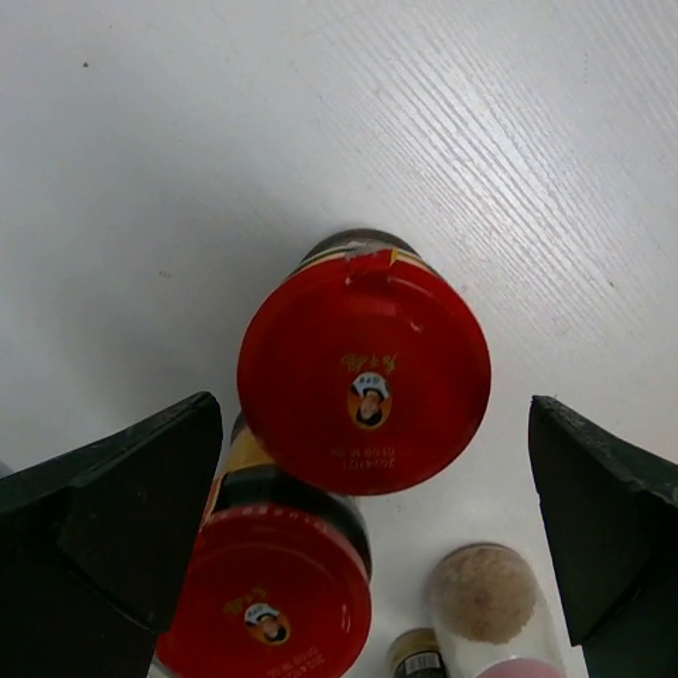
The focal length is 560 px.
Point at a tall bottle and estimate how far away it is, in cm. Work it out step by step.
Pixel: (492, 617)
Edges: (435, 630), (546, 604)
Apparent size = √((546 − 435)² + (630 − 604)²) = 114 px
Actual size ≈ 6.0 cm
Distance = focal length × actual size ÷ apparent size = 560 × 6.0 ÷ 114 = 29.5 cm
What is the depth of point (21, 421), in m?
0.278
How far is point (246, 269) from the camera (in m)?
0.265
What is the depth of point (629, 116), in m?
0.257
